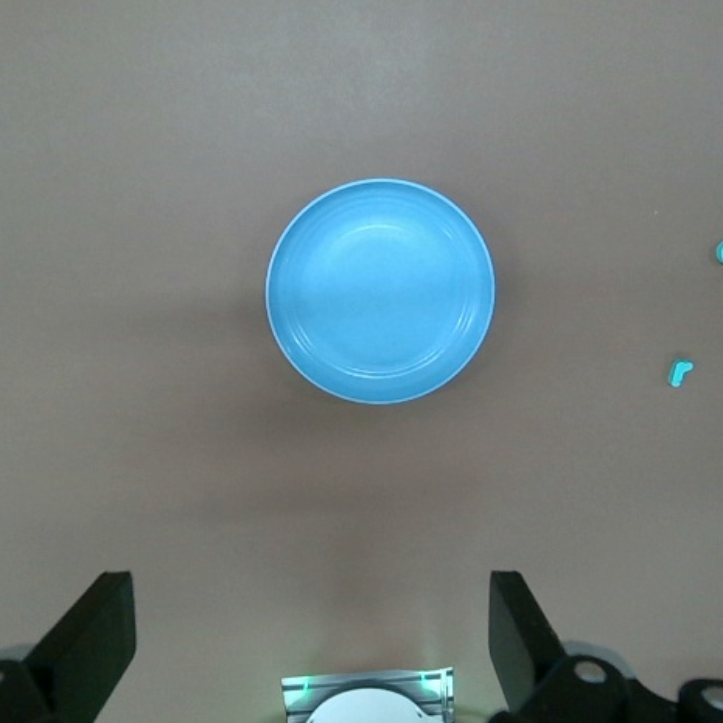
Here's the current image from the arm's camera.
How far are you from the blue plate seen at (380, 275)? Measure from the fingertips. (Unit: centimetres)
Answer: 39.6 centimetres
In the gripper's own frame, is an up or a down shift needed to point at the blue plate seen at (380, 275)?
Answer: up
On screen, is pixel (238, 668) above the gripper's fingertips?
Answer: no
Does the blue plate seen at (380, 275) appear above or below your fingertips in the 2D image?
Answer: above
